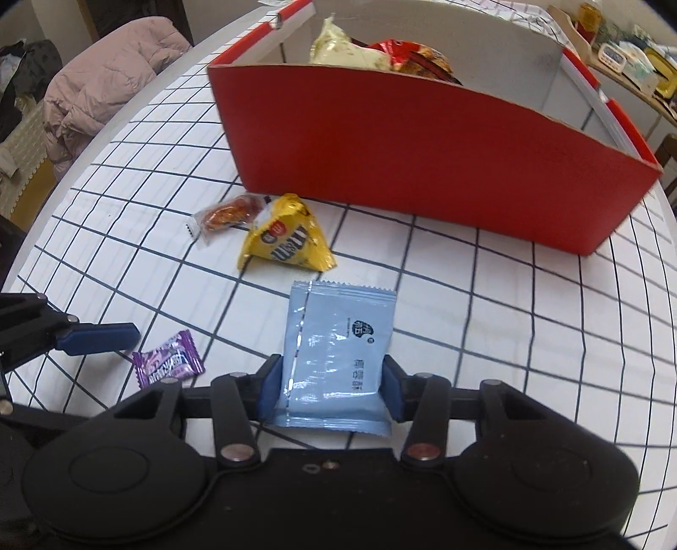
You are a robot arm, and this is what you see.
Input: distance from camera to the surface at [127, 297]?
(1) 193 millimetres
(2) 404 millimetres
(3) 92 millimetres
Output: 1
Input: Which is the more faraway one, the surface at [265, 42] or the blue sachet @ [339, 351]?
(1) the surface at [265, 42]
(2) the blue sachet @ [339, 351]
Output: 1
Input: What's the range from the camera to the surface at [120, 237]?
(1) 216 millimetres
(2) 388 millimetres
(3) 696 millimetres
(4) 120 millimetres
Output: 1
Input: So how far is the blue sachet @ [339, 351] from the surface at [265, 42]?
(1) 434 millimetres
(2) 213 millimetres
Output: 2
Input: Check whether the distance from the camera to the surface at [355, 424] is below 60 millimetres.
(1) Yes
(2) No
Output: 2
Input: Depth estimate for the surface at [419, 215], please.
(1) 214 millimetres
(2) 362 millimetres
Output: 1
